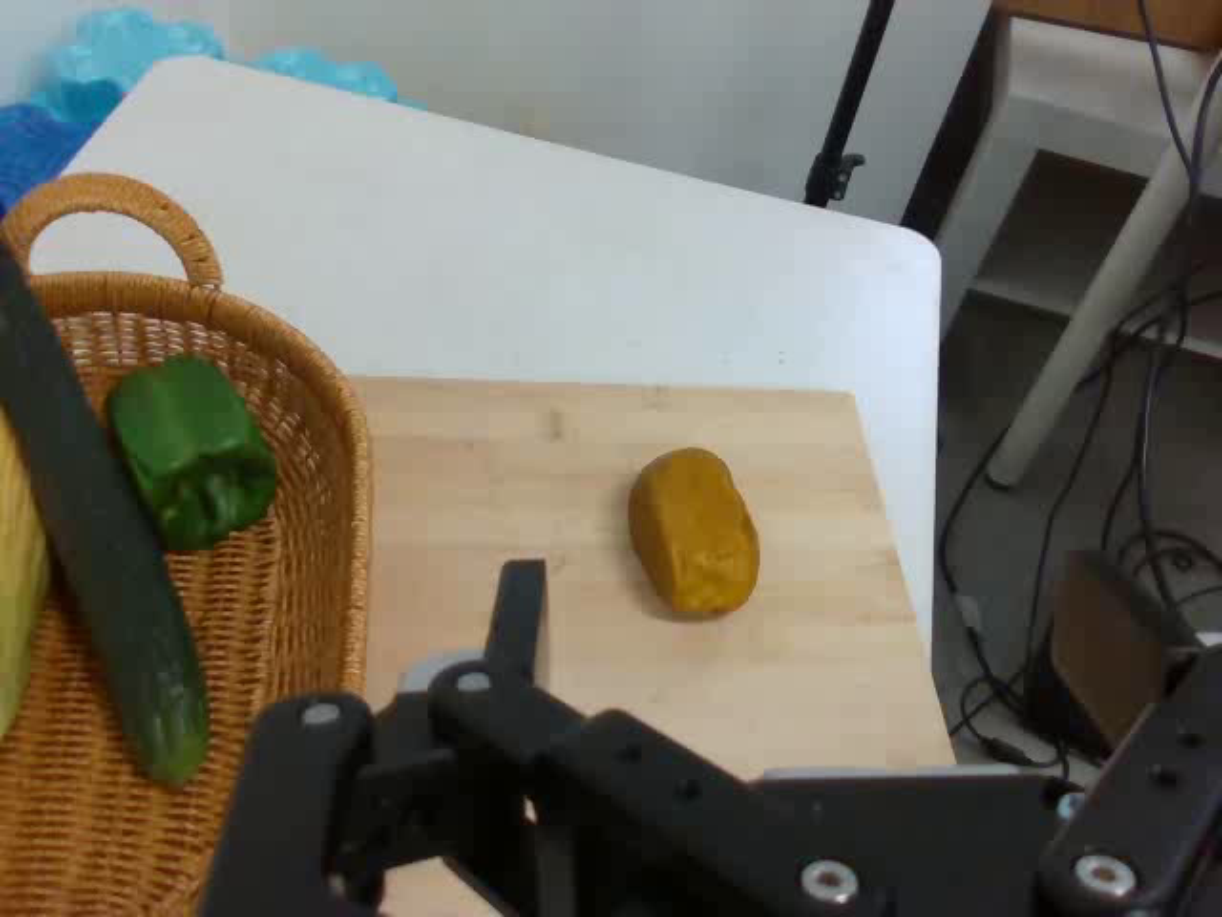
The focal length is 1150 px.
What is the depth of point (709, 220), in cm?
84.1
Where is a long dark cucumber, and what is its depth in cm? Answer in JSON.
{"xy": [100, 530], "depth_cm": 51.0}
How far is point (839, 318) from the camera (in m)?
0.79
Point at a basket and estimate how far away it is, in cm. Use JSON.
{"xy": [107, 841], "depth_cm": 48.5}
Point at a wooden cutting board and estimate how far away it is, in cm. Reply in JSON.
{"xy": [493, 472], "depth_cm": 64.0}
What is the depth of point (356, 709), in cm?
13.1
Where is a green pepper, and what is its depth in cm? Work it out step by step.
Position in the image: (197, 453)
Opposite edges: (151, 368), (235, 530)
Size in pixels = √((235 - 151)² + (530 - 368)²) = 182 px
True size ≈ 8.8 cm
Distance = focal length · true size / size in pixels = 1150 · 8.8 / 182 = 55.6 cm
